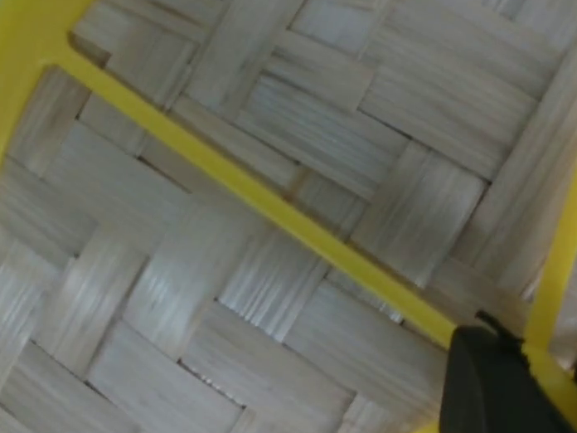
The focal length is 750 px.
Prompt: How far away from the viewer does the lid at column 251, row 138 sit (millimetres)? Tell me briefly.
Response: About 138 mm.

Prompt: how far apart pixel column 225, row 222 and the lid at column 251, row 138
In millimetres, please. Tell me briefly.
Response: I'd say 16 mm.

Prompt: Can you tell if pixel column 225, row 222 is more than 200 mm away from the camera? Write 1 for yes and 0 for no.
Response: 0

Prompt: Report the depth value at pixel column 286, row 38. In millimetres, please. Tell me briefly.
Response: About 137 mm.

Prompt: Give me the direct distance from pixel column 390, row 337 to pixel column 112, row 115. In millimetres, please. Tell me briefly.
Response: My estimate is 65 mm.

